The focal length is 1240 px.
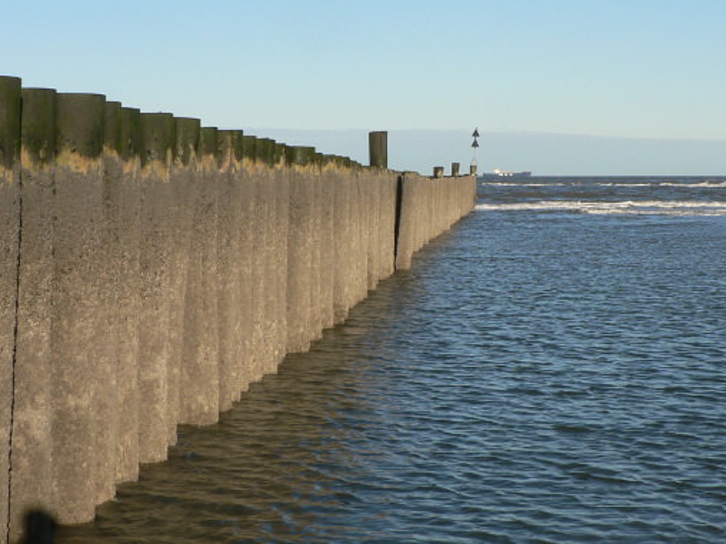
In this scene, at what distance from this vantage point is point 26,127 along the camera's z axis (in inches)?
207

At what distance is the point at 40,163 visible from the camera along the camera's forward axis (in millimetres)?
5344

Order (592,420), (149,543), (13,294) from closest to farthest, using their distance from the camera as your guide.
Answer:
(13,294) → (149,543) → (592,420)

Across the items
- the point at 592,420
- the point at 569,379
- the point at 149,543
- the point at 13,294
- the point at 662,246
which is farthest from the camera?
the point at 662,246

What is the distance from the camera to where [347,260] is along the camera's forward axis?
14624mm

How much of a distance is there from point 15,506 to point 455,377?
19.7 ft

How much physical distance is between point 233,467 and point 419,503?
4.12ft

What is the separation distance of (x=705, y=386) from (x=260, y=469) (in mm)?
4617

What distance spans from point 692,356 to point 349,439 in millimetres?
5047

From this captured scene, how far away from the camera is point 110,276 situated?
239 inches

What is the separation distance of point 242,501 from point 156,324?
3.57ft

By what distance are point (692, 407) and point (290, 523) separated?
426 centimetres

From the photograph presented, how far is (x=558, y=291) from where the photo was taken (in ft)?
61.3

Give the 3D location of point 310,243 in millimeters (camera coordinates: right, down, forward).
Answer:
(-493, -270, 11693)

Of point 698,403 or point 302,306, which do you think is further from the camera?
point 302,306

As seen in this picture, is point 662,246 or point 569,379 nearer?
point 569,379

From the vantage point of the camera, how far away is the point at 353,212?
14961 millimetres

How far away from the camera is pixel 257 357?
9.78 metres

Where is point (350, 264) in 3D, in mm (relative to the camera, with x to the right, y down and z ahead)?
(-148, -87, 15007)

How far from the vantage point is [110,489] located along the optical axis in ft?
20.6

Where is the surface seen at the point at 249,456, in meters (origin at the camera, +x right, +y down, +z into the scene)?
(-0.72, 1.17, 7.82)

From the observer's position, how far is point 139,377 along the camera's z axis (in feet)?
22.1

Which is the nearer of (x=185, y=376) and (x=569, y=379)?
(x=185, y=376)
